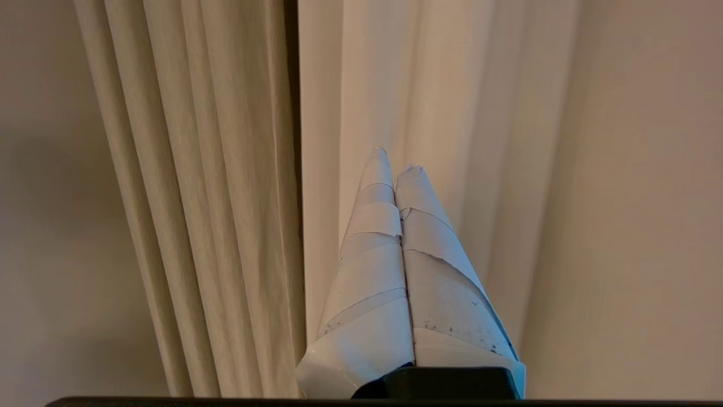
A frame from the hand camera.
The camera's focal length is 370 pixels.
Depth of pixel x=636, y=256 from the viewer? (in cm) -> 30.3 centimeters
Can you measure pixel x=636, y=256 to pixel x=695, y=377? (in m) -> 0.119 meters
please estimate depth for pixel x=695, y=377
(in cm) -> 30.9 centimeters
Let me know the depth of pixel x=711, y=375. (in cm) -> 30.1 centimeters
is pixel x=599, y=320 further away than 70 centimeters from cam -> no
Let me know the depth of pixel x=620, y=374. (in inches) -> 13.9 inches
